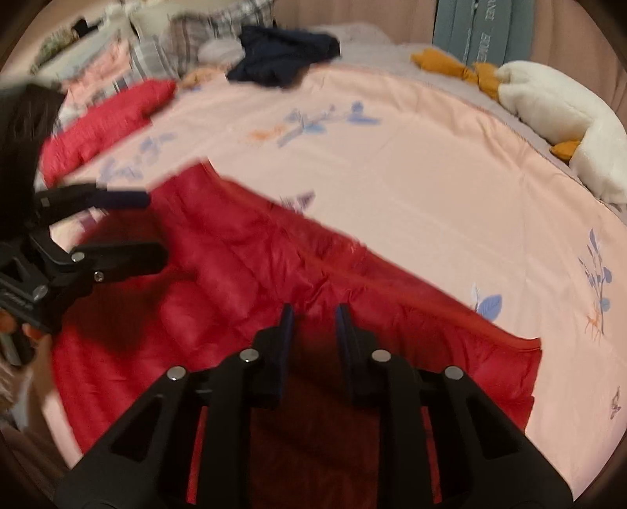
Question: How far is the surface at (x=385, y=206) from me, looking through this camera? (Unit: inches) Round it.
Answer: 10 inches

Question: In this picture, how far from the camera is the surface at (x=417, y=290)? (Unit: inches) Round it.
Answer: 5 inches

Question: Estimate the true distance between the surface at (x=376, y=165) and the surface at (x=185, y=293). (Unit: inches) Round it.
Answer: 11 inches

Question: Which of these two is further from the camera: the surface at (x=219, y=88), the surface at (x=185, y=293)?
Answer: The surface at (x=219, y=88)

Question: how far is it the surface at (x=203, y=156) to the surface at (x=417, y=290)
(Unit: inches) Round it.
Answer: 14 inches

